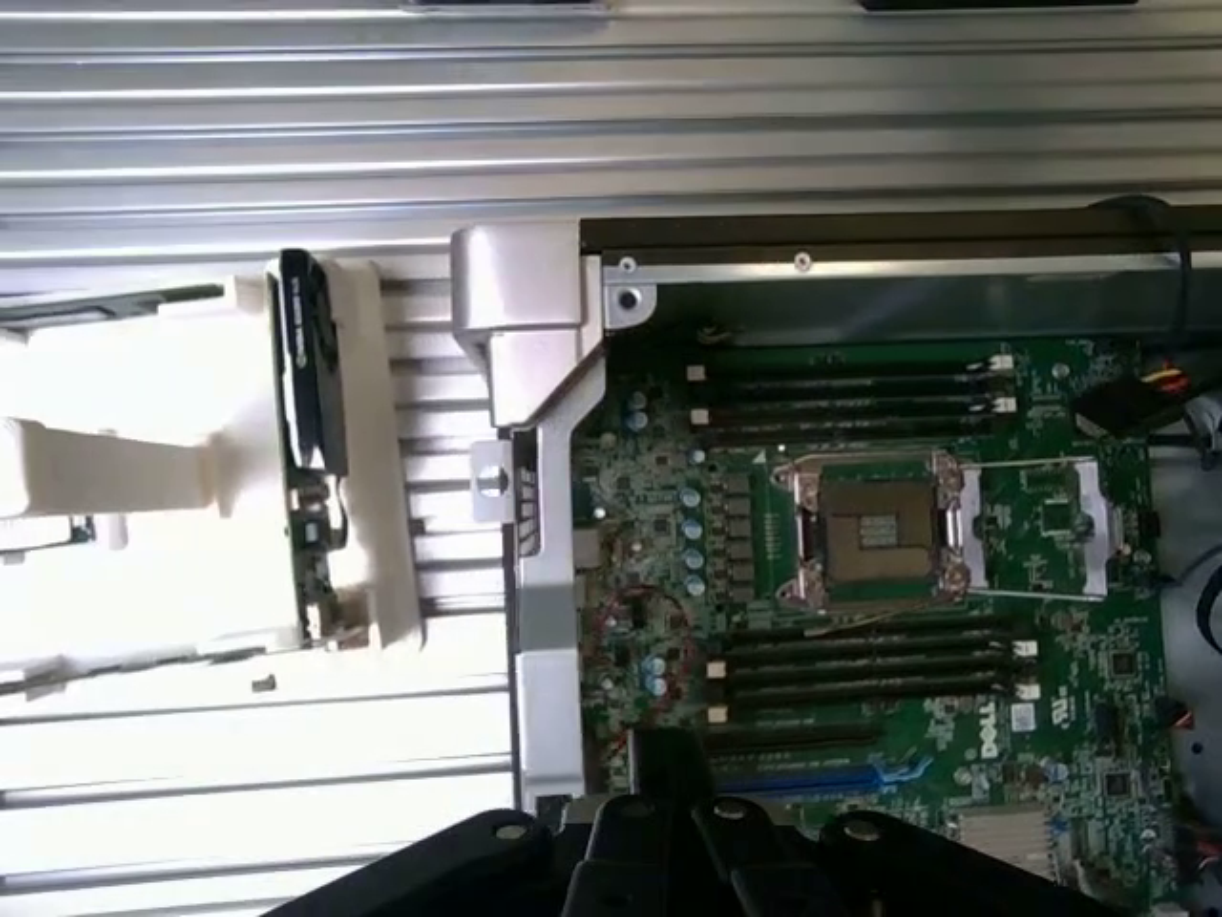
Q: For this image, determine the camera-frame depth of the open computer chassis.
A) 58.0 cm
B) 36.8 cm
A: B)
